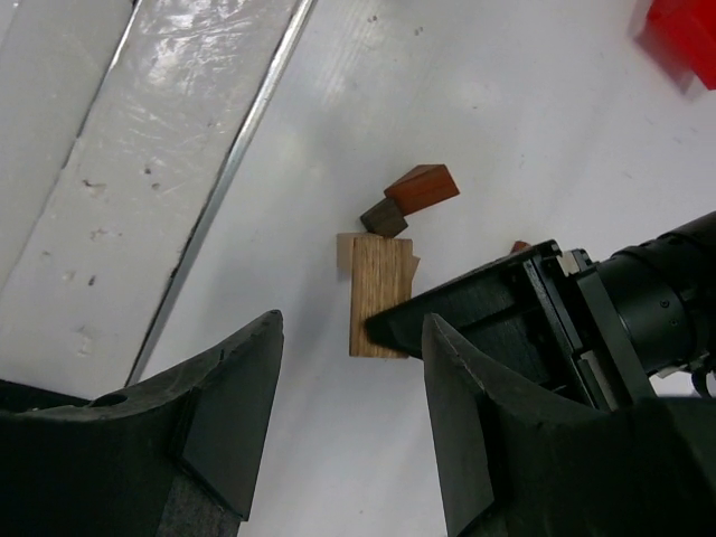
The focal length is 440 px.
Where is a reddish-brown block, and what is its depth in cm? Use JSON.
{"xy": [421, 187], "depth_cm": 37.3}
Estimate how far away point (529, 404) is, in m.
0.07
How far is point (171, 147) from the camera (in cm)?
31.0
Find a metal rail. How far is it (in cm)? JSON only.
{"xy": [223, 189], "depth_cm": 33.2}
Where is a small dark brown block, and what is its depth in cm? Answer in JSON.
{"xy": [383, 218], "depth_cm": 37.3}
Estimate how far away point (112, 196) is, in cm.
30.2
